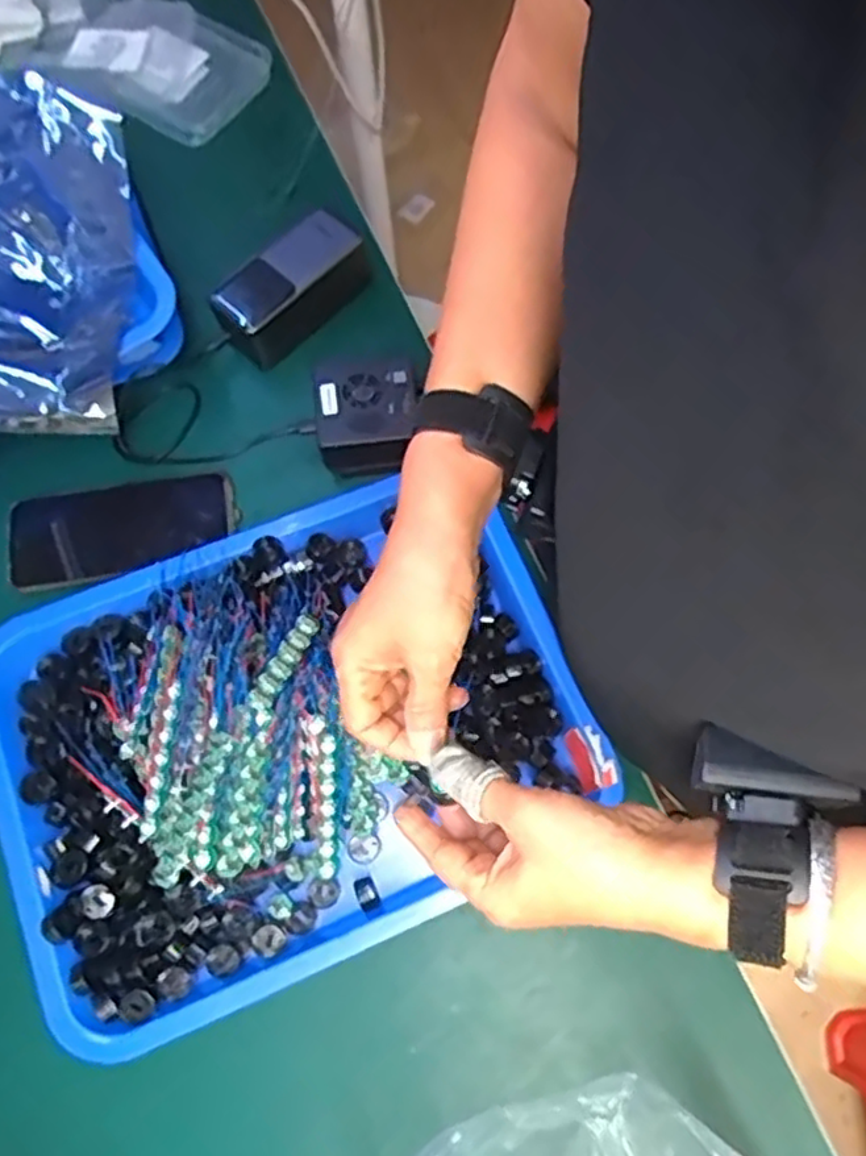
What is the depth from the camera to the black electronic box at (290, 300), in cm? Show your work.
Edge pixels: (231, 340), (356, 232)
Actual size parallel to the image plane ~ 13.4 cm
Apparent size = sqrt((356 - 231)**2 + (340 - 232)**2) = 165 px
Focal length ~ 780 px
Distance = focal length * actual size / apparent size = 780 * 13.4 / 165 = 63.3 cm
